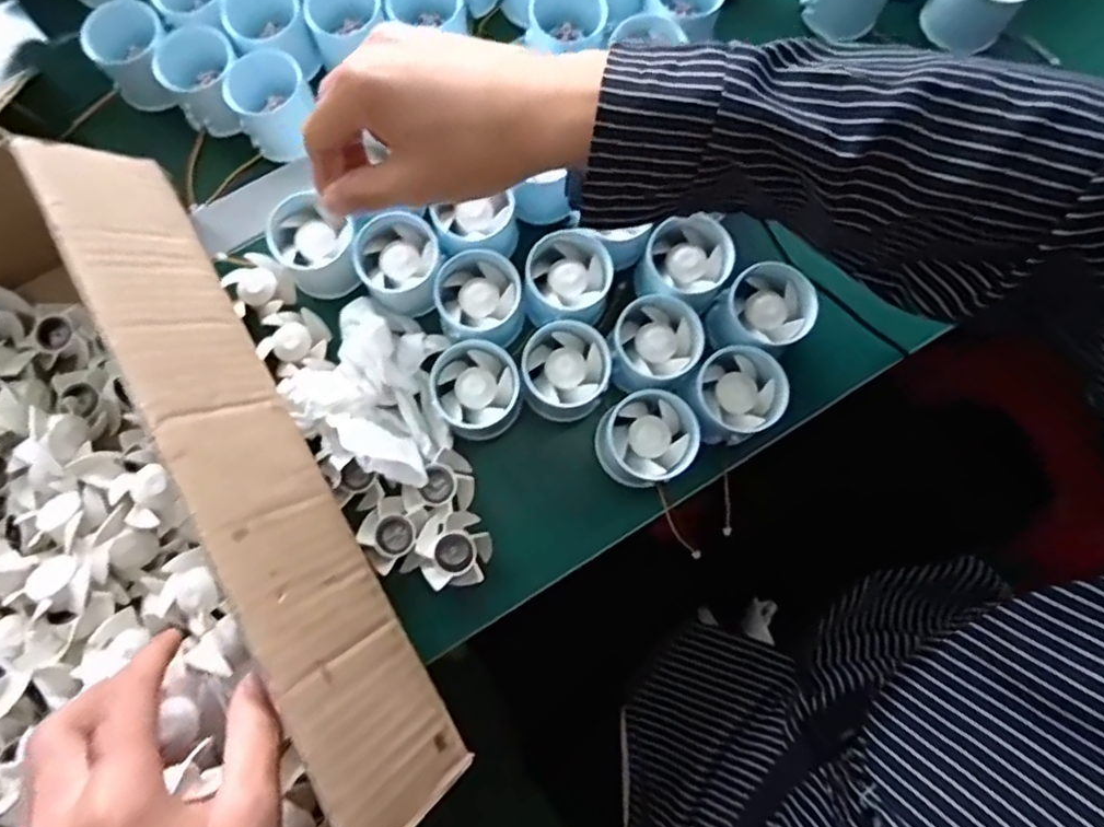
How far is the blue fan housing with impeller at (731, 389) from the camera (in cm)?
41.2
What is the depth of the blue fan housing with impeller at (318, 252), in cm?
44.9
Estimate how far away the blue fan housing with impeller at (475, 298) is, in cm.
42.9
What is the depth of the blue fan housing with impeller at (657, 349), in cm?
42.5
